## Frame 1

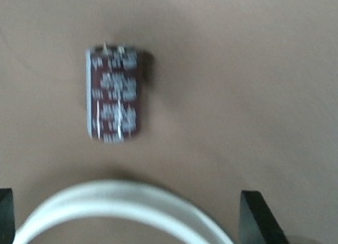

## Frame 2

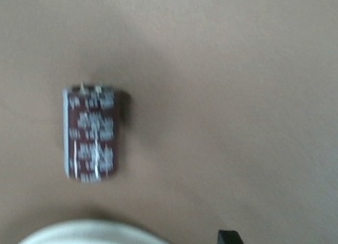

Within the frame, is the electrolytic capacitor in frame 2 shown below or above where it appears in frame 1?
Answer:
Below.
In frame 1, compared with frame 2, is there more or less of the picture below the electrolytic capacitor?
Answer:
More.
